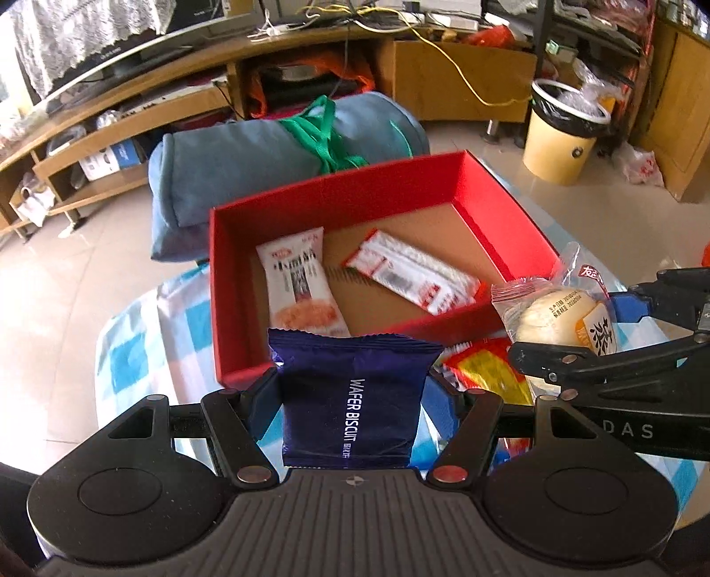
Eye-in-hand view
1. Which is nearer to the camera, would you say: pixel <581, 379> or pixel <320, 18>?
pixel <581, 379>
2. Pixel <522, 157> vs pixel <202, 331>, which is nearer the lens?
pixel <202, 331>
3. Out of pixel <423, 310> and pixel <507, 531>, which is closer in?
pixel <507, 531>
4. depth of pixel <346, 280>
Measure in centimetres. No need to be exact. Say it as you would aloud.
thirty-two centimetres
